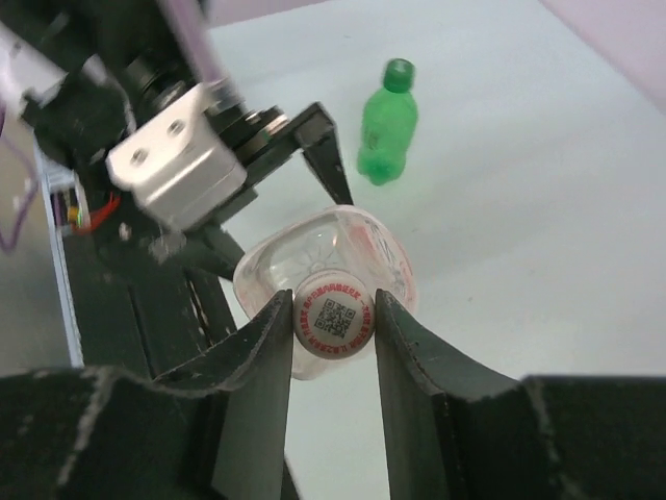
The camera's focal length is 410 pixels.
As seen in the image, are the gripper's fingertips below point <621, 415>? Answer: no
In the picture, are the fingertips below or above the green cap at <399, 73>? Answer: below
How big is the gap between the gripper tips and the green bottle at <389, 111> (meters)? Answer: 0.322 meters
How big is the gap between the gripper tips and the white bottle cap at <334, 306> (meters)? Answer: 0.012 meters
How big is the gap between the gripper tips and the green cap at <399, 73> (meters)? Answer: 0.313 meters
